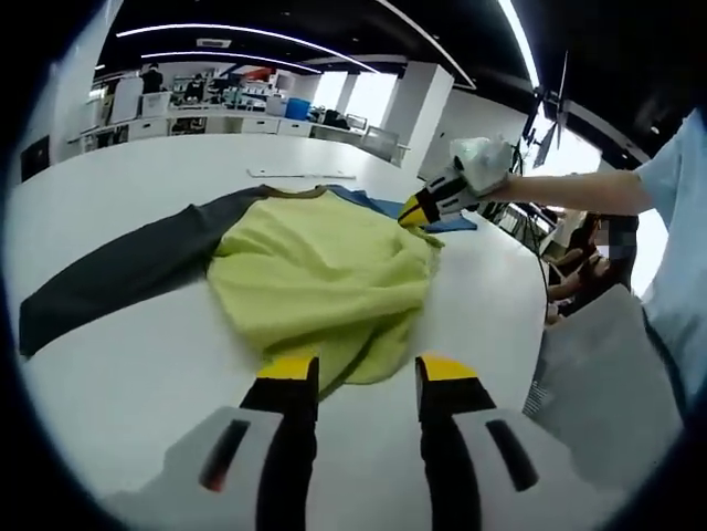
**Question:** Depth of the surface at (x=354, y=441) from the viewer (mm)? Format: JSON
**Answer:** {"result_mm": 117}

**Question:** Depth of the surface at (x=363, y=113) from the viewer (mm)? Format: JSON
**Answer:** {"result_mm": 4863}

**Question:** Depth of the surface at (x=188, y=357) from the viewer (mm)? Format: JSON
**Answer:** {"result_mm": 120}

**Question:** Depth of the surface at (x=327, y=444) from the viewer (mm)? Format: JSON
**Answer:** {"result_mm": 111}

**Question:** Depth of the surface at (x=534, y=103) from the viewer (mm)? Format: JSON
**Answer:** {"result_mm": 2711}

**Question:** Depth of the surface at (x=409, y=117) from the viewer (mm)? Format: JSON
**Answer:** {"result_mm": 3701}

